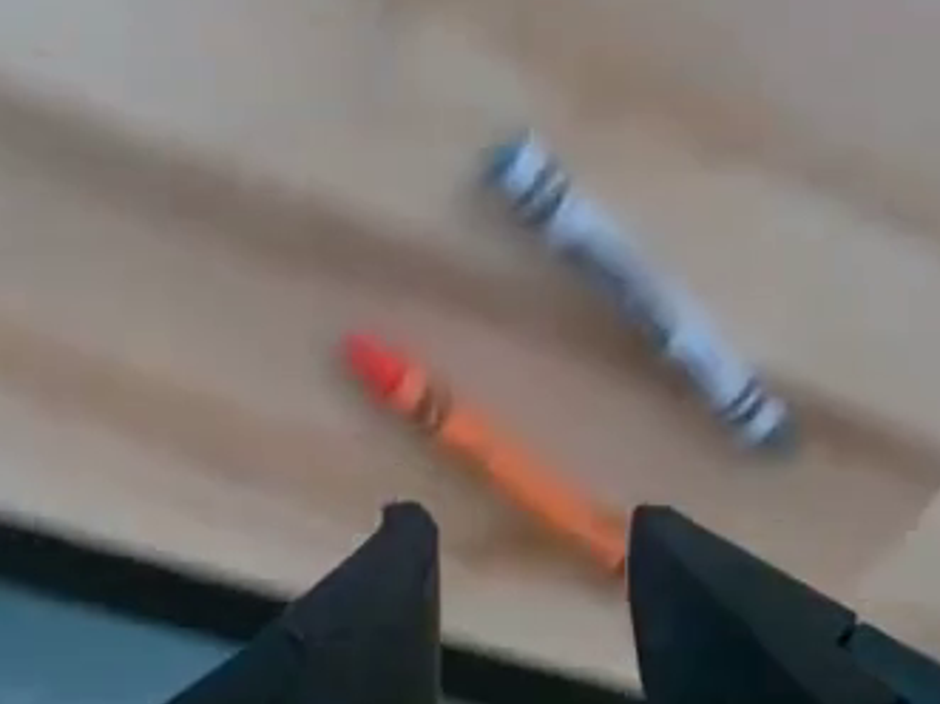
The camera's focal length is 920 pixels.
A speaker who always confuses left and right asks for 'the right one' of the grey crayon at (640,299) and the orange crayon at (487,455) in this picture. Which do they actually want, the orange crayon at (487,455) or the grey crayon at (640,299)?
The orange crayon

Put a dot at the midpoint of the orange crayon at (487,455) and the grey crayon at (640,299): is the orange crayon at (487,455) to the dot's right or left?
Left

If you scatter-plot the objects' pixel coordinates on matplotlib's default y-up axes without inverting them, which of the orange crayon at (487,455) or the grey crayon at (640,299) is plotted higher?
The orange crayon

